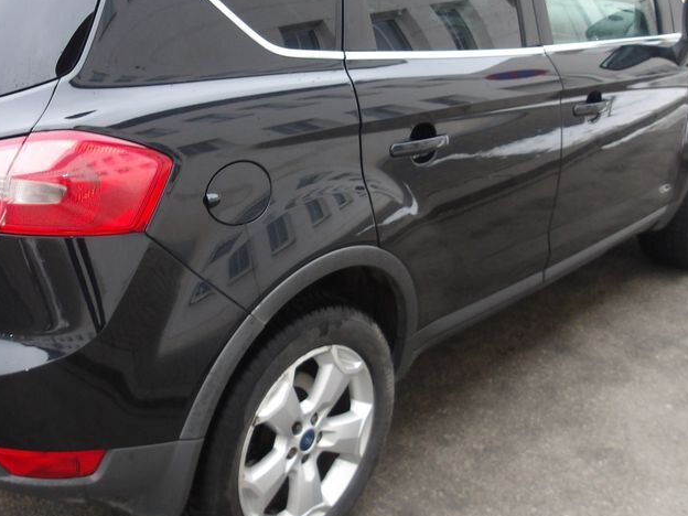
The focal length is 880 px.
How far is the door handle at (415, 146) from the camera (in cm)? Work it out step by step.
Edge pixels: (389, 153), (448, 143)
True span ≈ 14.2 cm
Span in the image = √((448 − 389)² + (153 − 143)²) = 60 px
Depth = focal length × true span ÷ span in the image = 880 × 14.2 ÷ 60 = 208.3 cm
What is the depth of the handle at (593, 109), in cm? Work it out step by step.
Edge pixels: (572, 112), (610, 107)
True span ≈ 11.8 cm
Span in the image = √((610 − 572)² + (112 − 107)²) = 38 px
Depth = focal length × true span ÷ span in the image = 880 × 11.8 ÷ 38 = 273.3 cm
